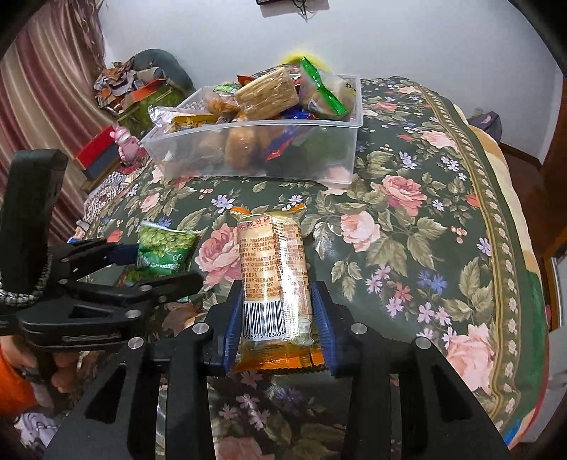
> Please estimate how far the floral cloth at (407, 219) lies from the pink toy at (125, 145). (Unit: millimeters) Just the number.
1200
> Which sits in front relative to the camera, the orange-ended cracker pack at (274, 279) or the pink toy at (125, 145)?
orange-ended cracker pack
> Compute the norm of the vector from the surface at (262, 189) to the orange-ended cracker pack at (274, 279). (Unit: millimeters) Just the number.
134
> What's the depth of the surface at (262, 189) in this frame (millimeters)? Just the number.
219
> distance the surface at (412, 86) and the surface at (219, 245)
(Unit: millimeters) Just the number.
580
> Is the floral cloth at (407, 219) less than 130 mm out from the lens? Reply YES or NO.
NO
